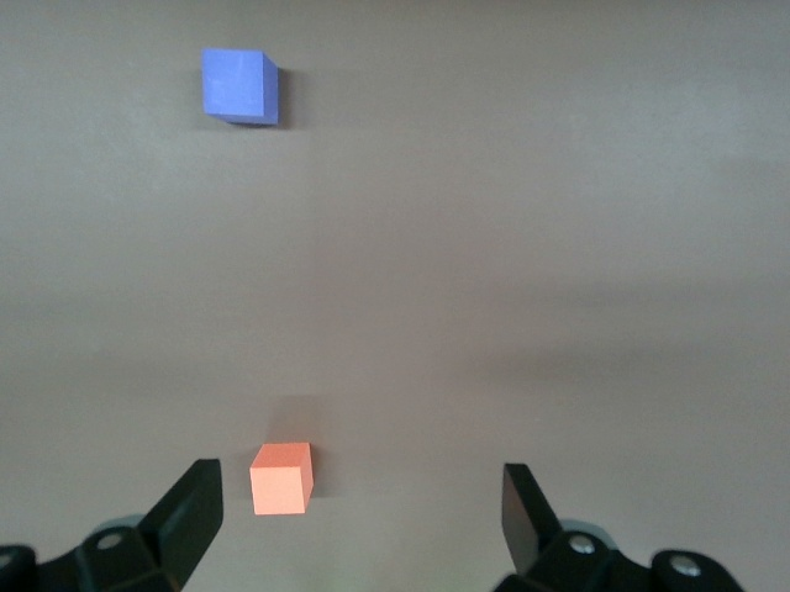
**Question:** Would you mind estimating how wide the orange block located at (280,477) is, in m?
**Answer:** About 0.079 m

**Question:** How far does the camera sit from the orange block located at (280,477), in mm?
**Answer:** About 562 mm

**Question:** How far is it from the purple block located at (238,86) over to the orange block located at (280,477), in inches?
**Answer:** About 17.0 in

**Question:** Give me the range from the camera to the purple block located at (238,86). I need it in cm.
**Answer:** About 46.6 cm

